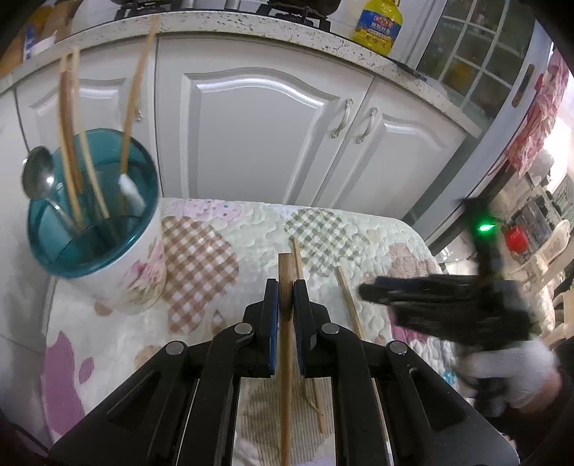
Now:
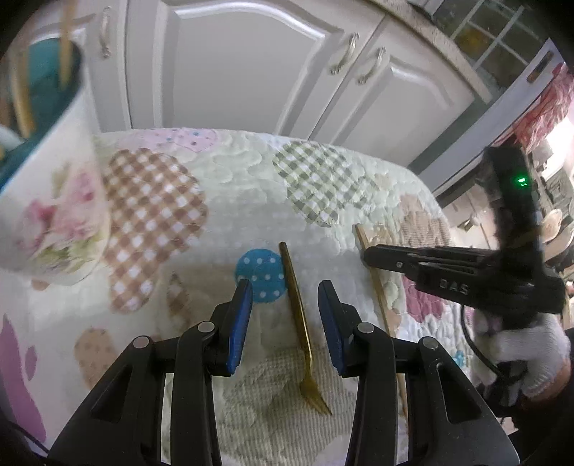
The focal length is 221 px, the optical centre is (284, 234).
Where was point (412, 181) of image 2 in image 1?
[401, 231]
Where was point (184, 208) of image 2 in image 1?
[221, 264]
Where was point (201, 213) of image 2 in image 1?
[234, 268]
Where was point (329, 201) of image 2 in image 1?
[327, 257]
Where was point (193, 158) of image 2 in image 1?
[225, 226]
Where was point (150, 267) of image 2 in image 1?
[199, 305]
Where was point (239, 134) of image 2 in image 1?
[258, 206]
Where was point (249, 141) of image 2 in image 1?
[265, 212]
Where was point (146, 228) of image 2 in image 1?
[194, 278]
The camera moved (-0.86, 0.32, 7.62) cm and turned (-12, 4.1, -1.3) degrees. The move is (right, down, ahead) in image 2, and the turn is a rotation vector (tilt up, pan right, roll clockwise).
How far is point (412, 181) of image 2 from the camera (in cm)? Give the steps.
Match in image 1: (401, 231)
Lens distortion: too large to triangulate
Depth ≈ 30.3 cm
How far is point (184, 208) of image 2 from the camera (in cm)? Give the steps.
Match in image 1: (221, 264)
Lens distortion: too large to triangulate
Depth ≈ 16.4 cm
